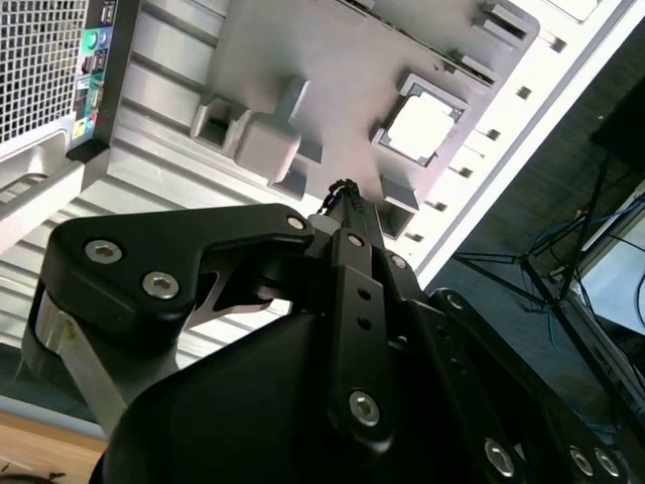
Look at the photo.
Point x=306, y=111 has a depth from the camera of 33.6 centimetres.
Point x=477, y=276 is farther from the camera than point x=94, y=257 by 136.7 centimetres.
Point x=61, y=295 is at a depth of 7.5 centimetres.
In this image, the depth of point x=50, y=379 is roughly 8.7 centimetres.
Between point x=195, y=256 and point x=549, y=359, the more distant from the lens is point x=549, y=359.
